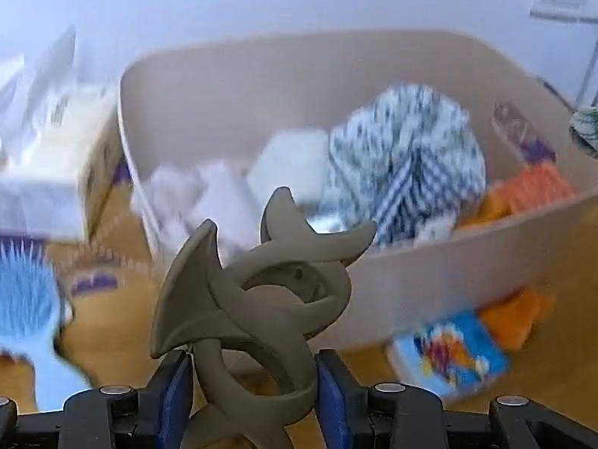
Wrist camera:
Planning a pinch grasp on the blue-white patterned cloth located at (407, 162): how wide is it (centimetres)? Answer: 11.6
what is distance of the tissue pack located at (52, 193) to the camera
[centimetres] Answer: 36.5
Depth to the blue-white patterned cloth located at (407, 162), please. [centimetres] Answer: 33.2
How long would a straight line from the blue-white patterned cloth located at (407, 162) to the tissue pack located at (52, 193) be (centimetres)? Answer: 23.3
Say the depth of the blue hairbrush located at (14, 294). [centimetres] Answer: 33.5
